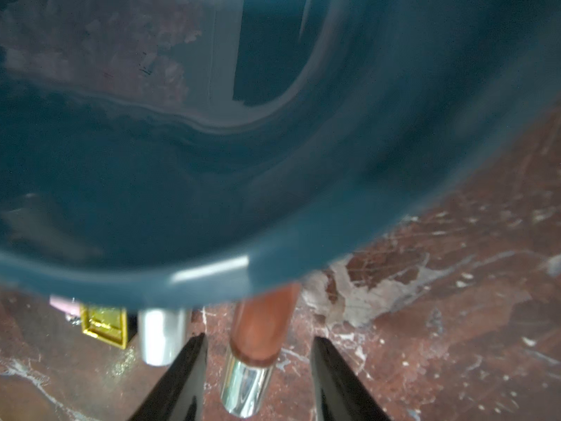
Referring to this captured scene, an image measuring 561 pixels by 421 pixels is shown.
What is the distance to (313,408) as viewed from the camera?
12.8 centimetres

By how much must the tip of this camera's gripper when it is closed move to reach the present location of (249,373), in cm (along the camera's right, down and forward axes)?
(-0.4, 1.2, 0.2)

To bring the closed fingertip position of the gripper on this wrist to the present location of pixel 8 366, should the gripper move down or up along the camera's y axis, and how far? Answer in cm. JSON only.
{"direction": "down", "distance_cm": 6.3}

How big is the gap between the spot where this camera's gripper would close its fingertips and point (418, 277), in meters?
0.07

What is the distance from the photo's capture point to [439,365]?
0.353ft

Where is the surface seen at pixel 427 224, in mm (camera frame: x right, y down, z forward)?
(50, 5, 88)

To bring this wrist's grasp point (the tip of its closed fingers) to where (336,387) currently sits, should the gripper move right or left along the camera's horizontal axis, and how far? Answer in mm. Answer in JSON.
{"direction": "right", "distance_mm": 25}

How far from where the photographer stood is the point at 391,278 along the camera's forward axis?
3.79 inches

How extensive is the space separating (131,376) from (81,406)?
0.07 metres

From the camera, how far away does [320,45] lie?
0.07 metres

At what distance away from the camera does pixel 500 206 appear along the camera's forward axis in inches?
3.28

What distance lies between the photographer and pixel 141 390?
0.15 meters

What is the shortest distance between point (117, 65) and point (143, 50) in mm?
12

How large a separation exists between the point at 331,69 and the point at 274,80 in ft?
0.06

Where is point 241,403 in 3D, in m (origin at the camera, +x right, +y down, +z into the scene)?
(-0.018, 0.081, 0.104)

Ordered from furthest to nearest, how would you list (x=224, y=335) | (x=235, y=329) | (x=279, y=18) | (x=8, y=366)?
(x=8, y=366)
(x=224, y=335)
(x=235, y=329)
(x=279, y=18)

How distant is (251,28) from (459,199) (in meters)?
0.08

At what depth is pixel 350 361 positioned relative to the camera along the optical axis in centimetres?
11.3

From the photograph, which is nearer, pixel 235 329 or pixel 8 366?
pixel 235 329

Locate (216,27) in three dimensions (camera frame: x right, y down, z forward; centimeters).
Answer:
(-2.0, -5.3, 7.1)

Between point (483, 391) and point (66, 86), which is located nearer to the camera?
point (66, 86)

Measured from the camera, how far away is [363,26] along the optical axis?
0.227ft

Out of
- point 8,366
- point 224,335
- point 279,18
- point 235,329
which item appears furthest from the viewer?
point 8,366

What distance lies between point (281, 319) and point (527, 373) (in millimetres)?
100

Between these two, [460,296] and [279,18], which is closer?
[279,18]

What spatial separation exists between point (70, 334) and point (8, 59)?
14.4 cm

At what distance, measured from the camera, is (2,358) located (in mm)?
160
